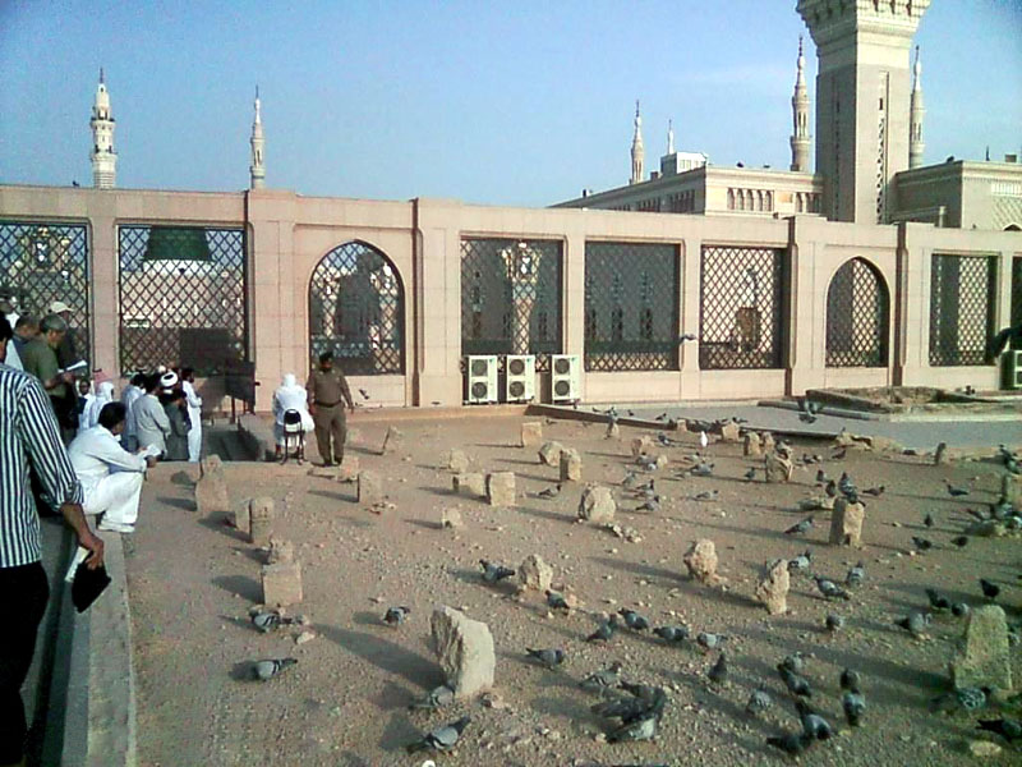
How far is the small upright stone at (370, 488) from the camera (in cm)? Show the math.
Opposite edges: (370, 471), (370, 506)
True span ≈ 30.7 cm
Apparent span = 506 − 471 = 35 px
Focal length ≈ 900 px
Depth = focal length × true span ÷ apparent span = 900 × 30.7 ÷ 35 = 789.4 cm
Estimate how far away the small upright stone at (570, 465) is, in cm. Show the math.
Opposite edges: (570, 448), (570, 482)
True span ≈ 33.3 cm
Apparent span = 482 − 448 = 34 px
Depth = focal length × true span ÷ apparent span = 900 × 33.3 ÷ 34 = 881.5 cm
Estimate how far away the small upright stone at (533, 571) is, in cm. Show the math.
Opposite edges: (535, 554), (535, 590)
True span ≈ 21.2 cm
Apparent span = 590 − 554 = 36 px
Depth = focal length × true span ÷ apparent span = 900 × 21.2 ÷ 36 = 530.0 cm
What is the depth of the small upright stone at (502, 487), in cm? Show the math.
Opposite edges: (501, 471), (501, 506)
True span ≈ 30.6 cm
Apparent span = 506 − 471 = 35 px
Depth = focal length × true span ÷ apparent span = 900 × 30.6 ÷ 35 = 786.9 cm
